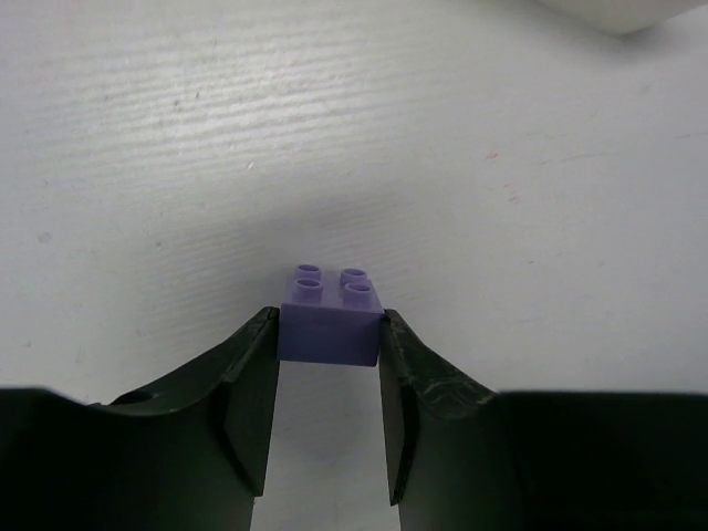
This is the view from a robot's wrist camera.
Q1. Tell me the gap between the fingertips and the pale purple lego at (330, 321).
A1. Roughly 0.013 m.

